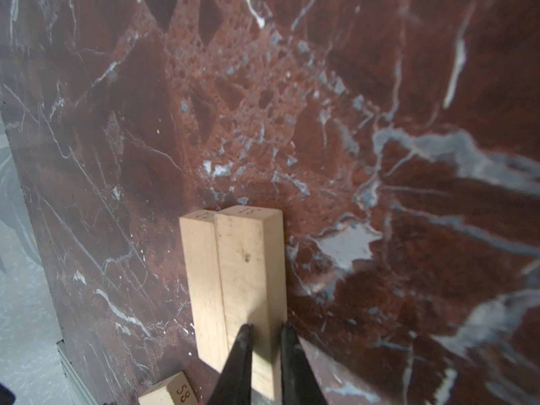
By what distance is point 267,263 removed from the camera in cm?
8.5

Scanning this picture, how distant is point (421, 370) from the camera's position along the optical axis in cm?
7.4

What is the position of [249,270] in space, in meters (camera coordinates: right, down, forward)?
(-0.008, 0.025, 0.088)

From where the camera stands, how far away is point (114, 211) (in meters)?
0.18

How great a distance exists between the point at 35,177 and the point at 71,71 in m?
0.23

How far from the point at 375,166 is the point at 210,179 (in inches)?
2.92

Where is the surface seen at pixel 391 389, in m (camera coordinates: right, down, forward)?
(0.043, 0.062, 0.081)

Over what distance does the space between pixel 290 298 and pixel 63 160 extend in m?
0.27

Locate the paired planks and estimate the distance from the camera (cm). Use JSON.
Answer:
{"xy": [234, 280], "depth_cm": 9.4}

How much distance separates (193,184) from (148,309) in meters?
0.12

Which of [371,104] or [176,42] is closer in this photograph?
[371,104]

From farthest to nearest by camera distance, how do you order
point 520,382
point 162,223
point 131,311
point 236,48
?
point 131,311, point 162,223, point 236,48, point 520,382

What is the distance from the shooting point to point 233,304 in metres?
0.10

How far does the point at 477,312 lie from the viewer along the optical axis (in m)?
0.06

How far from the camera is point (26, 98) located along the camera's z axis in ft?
0.85

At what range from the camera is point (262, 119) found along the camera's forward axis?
89 millimetres

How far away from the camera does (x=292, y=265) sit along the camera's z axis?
94 mm

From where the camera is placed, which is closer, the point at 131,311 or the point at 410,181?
the point at 410,181
